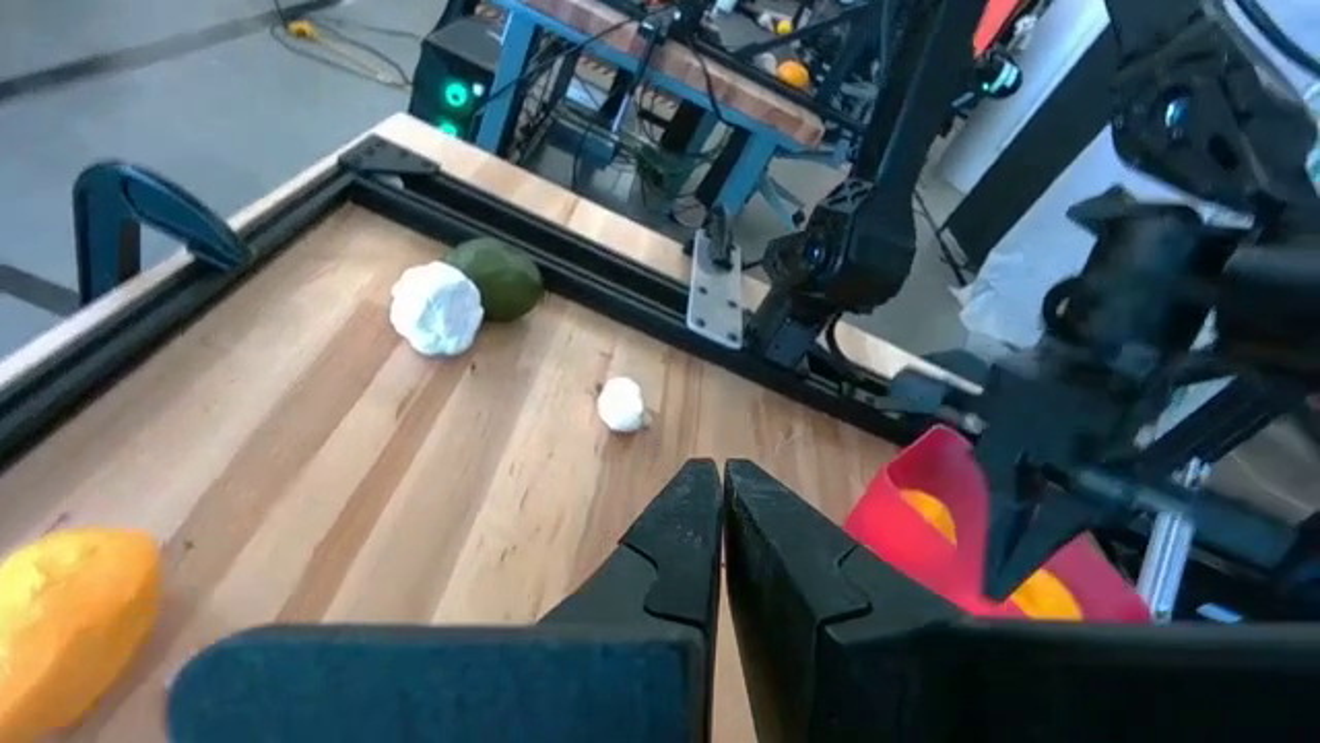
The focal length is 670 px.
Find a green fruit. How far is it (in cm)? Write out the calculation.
Position in the image: (487, 259)
Edges: (474, 239), (525, 312)
Span in pixels = √((525 − 474)² + (312 − 239)²) = 89 px
Physical span ≈ 6.0 cm
Depth = focal length × physical span / span in pixels = 670 × 6.0 / 89 = 45.2 cm
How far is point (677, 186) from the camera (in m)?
2.604
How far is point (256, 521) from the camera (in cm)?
30.5
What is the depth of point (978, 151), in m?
4.381
